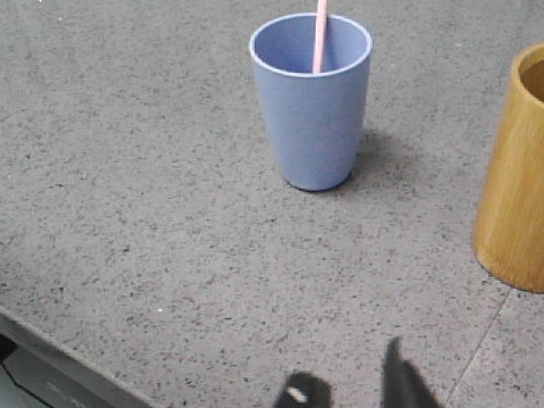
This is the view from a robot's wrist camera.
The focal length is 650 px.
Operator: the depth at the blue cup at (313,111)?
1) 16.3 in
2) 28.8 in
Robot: 1
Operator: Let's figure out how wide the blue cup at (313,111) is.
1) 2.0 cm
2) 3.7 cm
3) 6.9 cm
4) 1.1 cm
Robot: 3
